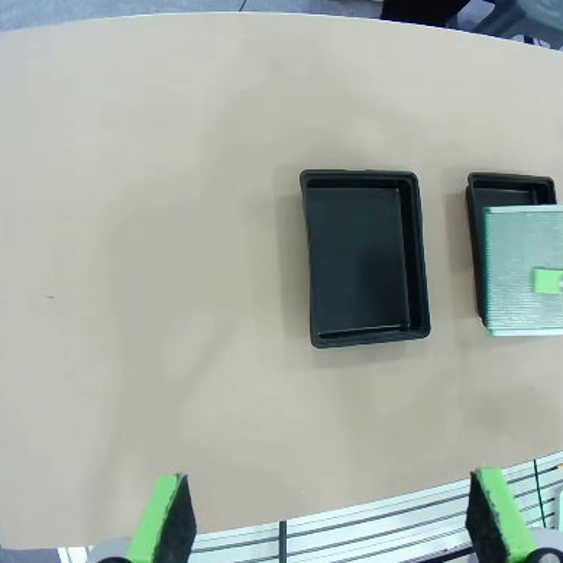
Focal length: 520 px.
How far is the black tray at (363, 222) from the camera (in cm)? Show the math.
Real span ≈ 12.7 cm
Edge pixels: (310, 259), (422, 252)
Apparent span = √((422 − 310)² + (259 − 252)²) = 112 px
Depth = focal length × real span ÷ apparent span = 520 × 12.7 ÷ 112 = 59.0 cm
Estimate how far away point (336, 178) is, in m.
0.555
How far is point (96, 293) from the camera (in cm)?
50.5
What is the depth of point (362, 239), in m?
0.589
